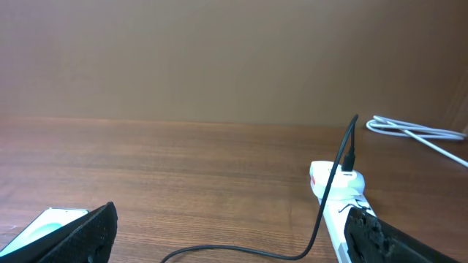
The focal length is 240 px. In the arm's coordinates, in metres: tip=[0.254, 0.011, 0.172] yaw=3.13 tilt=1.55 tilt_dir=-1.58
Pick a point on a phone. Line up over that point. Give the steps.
Phone: at (54, 218)
Going straight down, the gripper lands: below the picture
Gap right in the picture ≈ -0.244 m
Gap up in the picture ≈ 0.168 m
Picture right, in the arm's axes = (cos(yaw), sin(yaw)) = (cos(3.13), sin(3.13)) = (-1.000, 0.012)
Picture up, in the arm's axes = (-sin(yaw), cos(yaw)) = (-0.012, -1.000)
Move = gap right × picture right + gap up × picture up = -0.244 × (-1.000, 0.012) + 0.168 × (-0.012, -1.000) = (0.242, -0.171) m
Target = tip + move = (0.254, 0.011) + (0.242, -0.171) = (0.496, -0.160) m
Length of the move = √(0.242² + (-0.171)²) = 0.296 m
Lined up before moving (within 0.02 m)? 0.296 ≥ 0.02, so no
